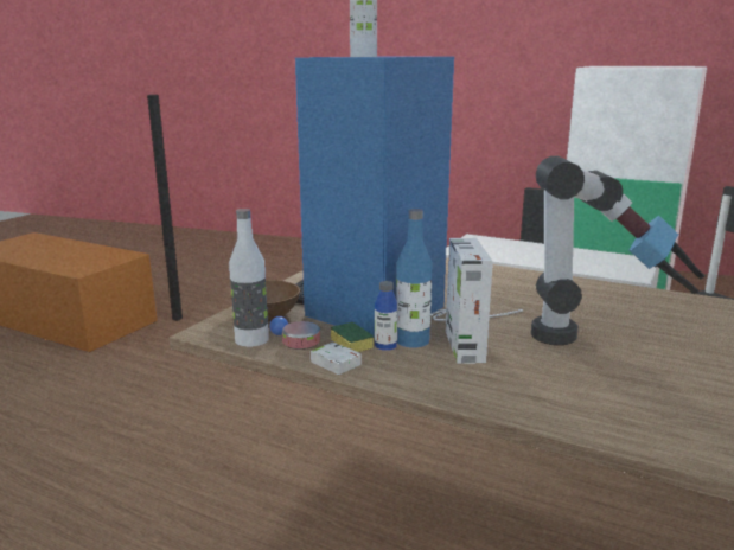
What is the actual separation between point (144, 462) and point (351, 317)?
111.6cm

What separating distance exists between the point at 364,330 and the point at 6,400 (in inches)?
73.56

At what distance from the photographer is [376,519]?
6.267ft

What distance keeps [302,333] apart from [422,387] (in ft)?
1.009

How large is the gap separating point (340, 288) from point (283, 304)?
5.62 inches

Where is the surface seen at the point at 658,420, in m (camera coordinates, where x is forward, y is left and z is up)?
(1.151, -0.515, -0.257)

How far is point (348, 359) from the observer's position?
1.322m

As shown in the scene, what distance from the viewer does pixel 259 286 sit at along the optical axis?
141.0cm

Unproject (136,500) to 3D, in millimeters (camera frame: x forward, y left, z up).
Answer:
(1990, 712, -699)

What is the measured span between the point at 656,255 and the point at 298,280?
93.9cm

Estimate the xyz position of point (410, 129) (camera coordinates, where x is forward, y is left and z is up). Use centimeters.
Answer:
(139.2, -9.3, 30.8)

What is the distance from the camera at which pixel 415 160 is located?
1.429 meters

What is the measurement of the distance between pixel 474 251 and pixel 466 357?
0.723ft

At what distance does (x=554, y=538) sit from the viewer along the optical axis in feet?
6.025

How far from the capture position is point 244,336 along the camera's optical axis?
143.5 cm

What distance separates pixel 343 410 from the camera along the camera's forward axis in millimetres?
2501

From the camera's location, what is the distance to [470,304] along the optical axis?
1.320m

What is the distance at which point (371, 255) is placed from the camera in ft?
4.684
